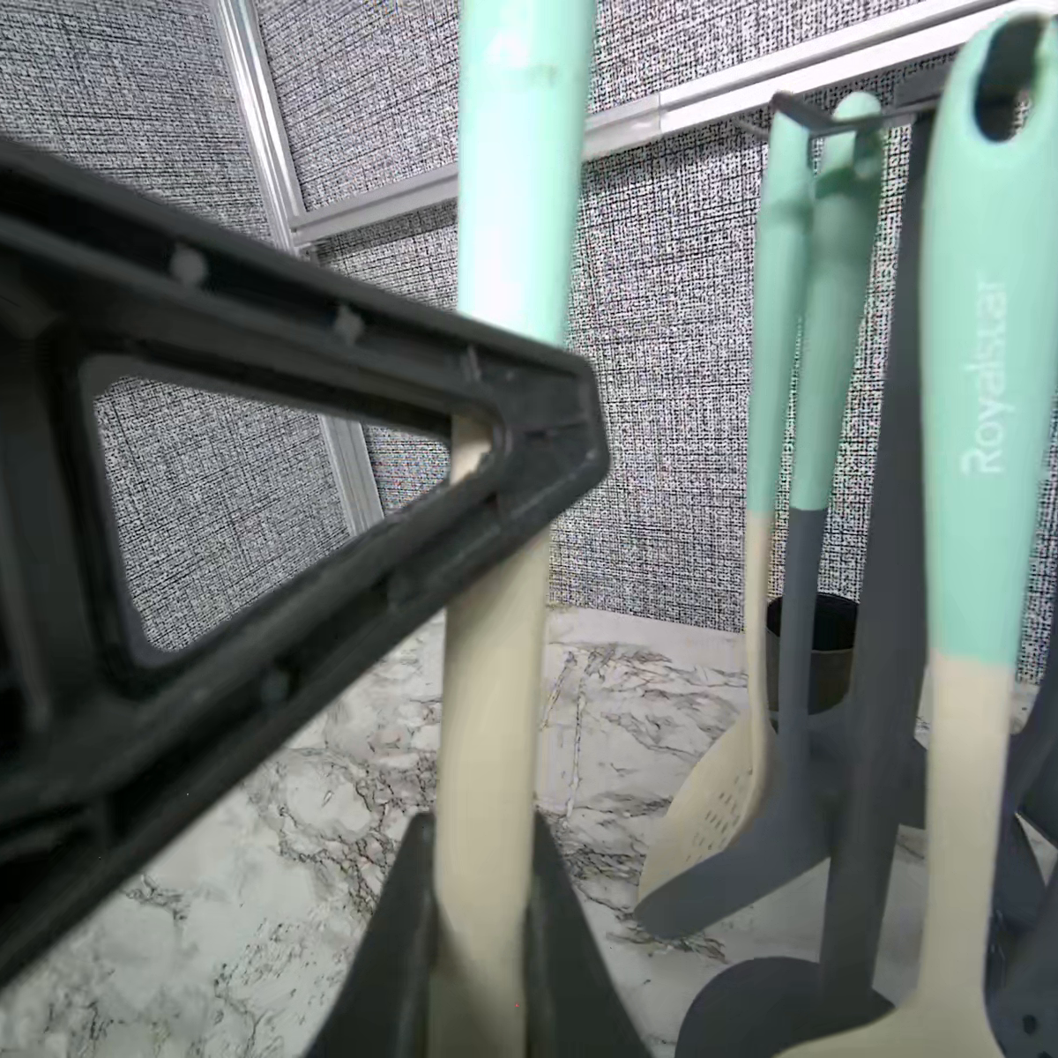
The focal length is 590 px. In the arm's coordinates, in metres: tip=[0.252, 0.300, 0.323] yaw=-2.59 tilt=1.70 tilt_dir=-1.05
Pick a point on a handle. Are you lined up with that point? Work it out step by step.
Handle: pixel (849, 178)
Spot straight below the gripper: (482, 851)
Gap right in the picture ≈ 0.108 m
Gap up in the picture ≈ 0.085 m
Picture right, in the arm's axes = (cos(yaw), sin(yaw)) = (cos(-2.59), sin(-2.59)) = (-0.852, -0.524)
Picture up, in the arm's axes = (-sin(yaw), cos(yaw)) = (0.524, -0.852)
Move = gap right × picture right + gap up × picture up = 0.108 × (-0.852, -0.524) + 0.085 × (0.524, -0.852) = (-0.047, -0.129) m
Target = tip + move = (0.252, 0.300) + (-0.047, -0.129) = (0.205, 0.171) m
Length of the move = √((-0.047)² + (-0.129)²) = 0.137 m
Lined up (within 0.02 m)? 0.137 ≥ 0.02, so no
